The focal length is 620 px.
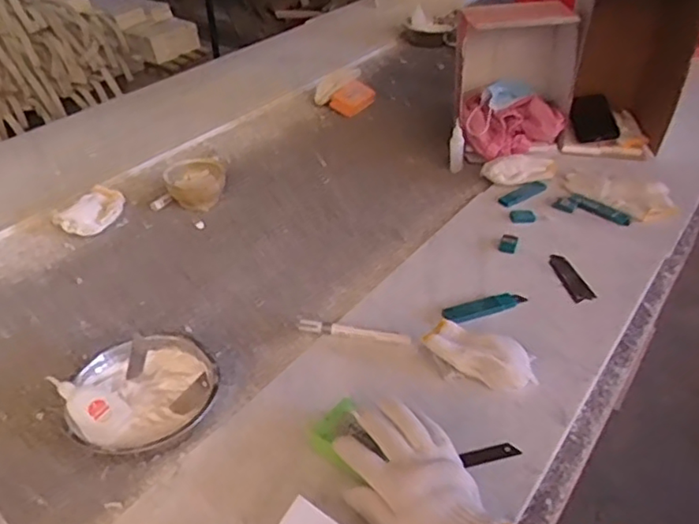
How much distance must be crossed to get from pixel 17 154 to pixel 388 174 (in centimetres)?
66.8

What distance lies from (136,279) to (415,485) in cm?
51.9

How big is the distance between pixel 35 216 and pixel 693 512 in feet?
5.524

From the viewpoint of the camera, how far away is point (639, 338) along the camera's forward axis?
2.685 feet

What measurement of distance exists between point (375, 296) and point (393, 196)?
0.921 feet

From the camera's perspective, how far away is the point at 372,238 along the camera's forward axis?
0.962m

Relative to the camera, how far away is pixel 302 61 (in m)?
1.649

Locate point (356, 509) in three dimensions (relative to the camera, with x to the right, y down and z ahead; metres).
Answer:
(0.007, 0.224, 0.563)

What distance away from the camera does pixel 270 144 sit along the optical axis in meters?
1.207

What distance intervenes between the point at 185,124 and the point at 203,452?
892 millimetres

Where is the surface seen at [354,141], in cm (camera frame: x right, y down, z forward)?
(1.0, -24.0, 124.1)

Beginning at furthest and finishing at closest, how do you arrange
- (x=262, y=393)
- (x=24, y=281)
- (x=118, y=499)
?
(x=24, y=281), (x=262, y=393), (x=118, y=499)

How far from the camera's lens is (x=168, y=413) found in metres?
0.660

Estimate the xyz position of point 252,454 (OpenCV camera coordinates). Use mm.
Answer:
(-99, 198, 637)

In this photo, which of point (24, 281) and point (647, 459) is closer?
point (24, 281)

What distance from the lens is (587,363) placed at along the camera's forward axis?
2.489 feet

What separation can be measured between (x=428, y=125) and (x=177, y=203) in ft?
1.881

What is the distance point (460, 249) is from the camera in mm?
944

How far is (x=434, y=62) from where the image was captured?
1.583m

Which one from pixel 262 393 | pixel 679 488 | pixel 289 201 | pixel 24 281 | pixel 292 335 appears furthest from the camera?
pixel 679 488

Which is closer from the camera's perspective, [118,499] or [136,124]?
[118,499]

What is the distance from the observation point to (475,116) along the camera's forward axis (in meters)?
1.160

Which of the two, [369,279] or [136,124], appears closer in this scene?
[369,279]
